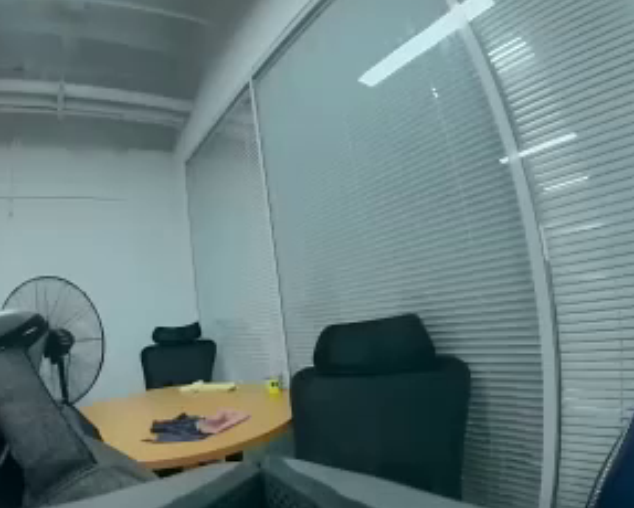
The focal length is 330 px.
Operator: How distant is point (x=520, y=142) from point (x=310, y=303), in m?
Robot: I get 0.960 metres.
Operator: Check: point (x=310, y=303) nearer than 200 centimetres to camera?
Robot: yes
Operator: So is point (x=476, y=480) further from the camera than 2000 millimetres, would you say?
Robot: no
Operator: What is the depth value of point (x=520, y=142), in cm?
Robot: Maybe 81.8 centimetres.
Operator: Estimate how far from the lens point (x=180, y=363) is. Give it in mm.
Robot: Its depth is about 1925 millimetres.
